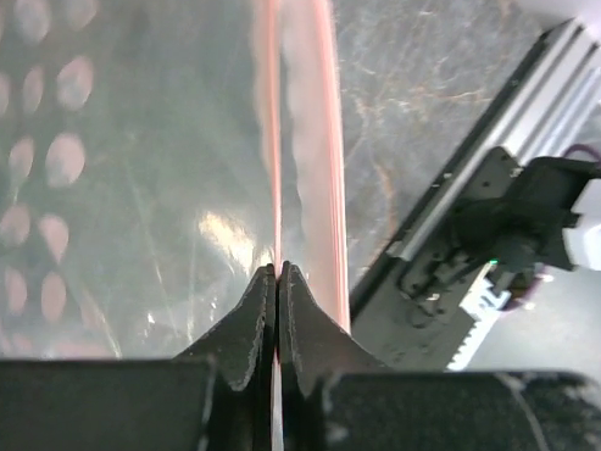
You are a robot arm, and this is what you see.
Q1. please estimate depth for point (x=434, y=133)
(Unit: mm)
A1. ~511 mm

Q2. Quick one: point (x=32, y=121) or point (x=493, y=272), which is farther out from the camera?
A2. point (x=493, y=272)

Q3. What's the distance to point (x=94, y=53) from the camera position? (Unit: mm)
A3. ~400 mm

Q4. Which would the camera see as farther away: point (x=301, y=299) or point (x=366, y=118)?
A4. point (x=366, y=118)

